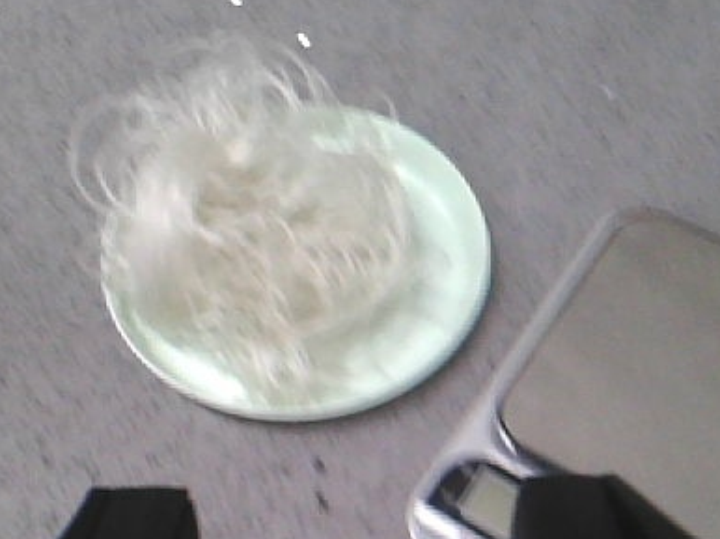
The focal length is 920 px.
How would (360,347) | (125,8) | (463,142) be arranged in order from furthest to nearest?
1. (125,8)
2. (463,142)
3. (360,347)

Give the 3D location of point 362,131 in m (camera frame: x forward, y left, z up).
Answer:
(0.487, -0.001, 0.073)

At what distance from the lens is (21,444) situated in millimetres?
401

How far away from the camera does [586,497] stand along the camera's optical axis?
10.8cm

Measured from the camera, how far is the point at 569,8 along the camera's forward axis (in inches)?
22.24

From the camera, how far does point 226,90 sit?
42.0cm

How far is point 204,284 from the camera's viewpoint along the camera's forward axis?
38.6cm

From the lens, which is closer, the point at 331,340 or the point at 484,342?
the point at 331,340

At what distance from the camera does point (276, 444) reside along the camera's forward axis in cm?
40.4

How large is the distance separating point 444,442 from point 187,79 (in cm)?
26.0

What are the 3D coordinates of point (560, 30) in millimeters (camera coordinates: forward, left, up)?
(554, -118, 141)

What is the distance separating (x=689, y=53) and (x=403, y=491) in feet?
1.044

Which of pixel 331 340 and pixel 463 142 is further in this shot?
pixel 463 142

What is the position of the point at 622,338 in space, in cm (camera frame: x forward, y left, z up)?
(39.5, -11.1, -3.0)

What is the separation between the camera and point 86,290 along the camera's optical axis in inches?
17.60

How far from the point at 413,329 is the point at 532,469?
86mm

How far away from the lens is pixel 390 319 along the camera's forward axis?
419 millimetres

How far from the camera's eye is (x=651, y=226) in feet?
1.399

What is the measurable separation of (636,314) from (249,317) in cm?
16.8

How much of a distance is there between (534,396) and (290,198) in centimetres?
13.1

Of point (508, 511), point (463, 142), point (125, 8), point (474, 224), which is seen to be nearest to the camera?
point (508, 511)

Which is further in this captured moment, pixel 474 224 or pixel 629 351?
pixel 474 224

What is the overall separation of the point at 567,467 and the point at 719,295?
0.109m
